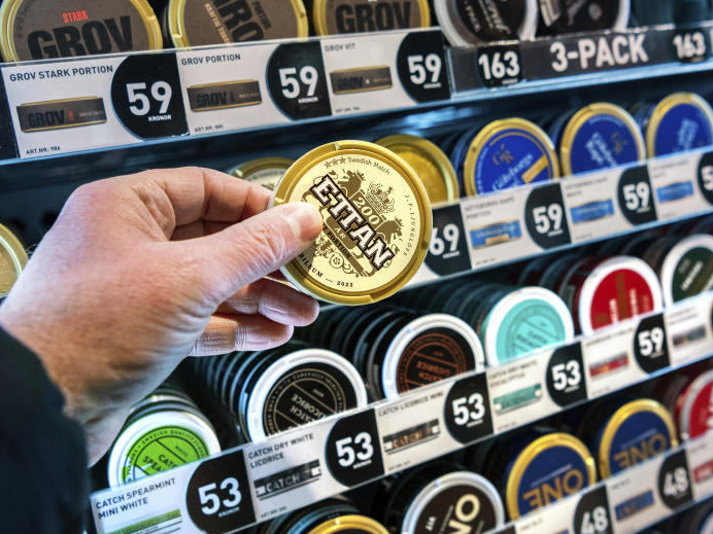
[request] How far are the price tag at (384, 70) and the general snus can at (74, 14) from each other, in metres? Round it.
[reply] Approximately 0.15 m.
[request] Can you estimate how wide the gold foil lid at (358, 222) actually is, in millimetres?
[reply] Somewhere near 70 mm.
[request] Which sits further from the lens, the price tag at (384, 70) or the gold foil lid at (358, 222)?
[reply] Farther: the price tag
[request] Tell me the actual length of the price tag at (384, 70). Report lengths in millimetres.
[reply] 60 mm, roughly.
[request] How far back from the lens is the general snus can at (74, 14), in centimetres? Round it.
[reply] I'd estimate 31 cm.
